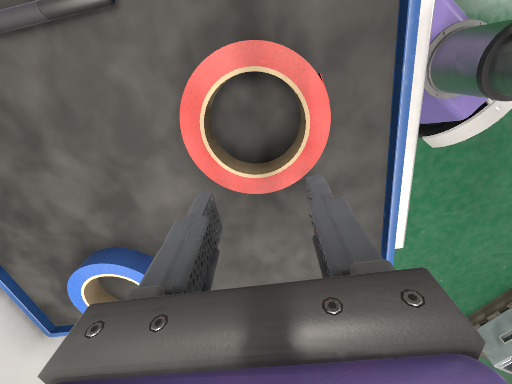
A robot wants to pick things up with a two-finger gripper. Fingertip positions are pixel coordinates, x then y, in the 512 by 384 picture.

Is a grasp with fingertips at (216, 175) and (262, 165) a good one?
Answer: No

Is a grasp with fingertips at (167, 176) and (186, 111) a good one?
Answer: No

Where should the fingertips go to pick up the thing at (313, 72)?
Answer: [[284, 127], [335, 134]]

